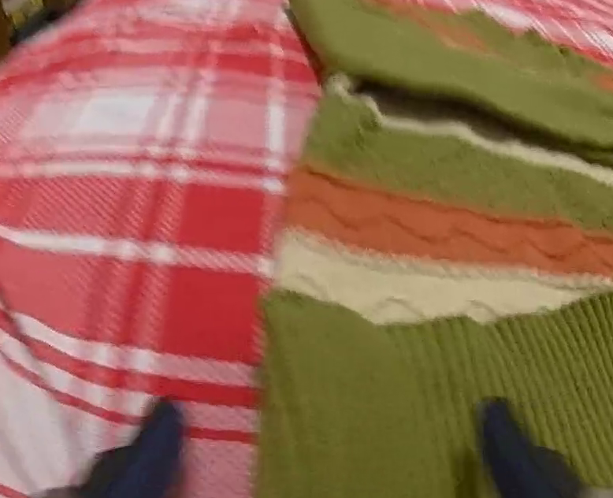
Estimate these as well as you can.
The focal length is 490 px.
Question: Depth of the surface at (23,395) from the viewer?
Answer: About 0.118 m from the camera.

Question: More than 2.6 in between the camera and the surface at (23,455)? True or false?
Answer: true

